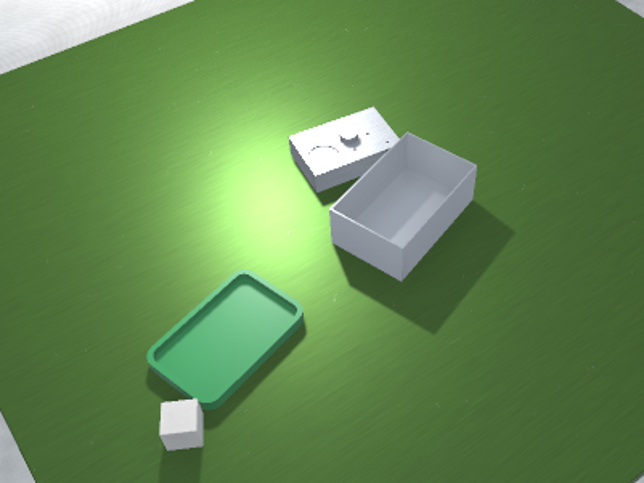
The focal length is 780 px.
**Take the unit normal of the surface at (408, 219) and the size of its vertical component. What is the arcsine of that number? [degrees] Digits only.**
90

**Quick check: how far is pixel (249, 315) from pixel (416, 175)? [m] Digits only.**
0.355

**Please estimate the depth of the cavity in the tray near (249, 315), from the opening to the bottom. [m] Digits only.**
0.011

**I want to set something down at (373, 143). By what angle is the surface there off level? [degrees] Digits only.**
1

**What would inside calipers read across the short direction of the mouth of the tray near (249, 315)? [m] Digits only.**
0.107

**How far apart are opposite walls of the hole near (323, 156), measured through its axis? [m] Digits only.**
0.049

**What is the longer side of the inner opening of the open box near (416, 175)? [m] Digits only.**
0.188

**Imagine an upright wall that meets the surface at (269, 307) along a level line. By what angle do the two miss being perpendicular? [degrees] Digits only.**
0

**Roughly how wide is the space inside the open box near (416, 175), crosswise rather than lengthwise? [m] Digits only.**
0.118

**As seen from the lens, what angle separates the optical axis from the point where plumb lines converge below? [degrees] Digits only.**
40

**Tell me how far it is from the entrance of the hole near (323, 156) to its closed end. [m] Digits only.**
0.003

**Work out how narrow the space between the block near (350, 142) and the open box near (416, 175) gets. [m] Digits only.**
0.014

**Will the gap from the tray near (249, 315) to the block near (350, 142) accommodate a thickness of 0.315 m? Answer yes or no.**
no

